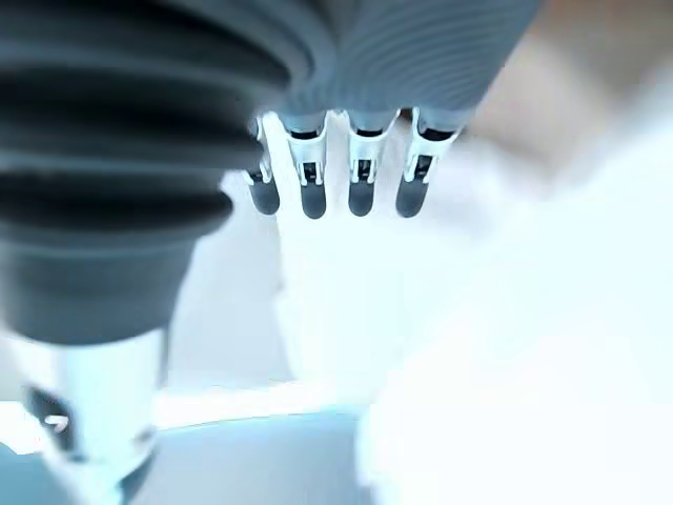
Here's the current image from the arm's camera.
Depth ordering question: pixel (119, 309) in front of pixel (654, 213) relative to the camera?
=> Yep
Depth check: which is nearer the camera, pixel (105, 485) or pixel (624, 93)?
=> Pixel (105, 485)
Report the depth value at pixel (666, 158). Measure in metres.
=> 0.205 m
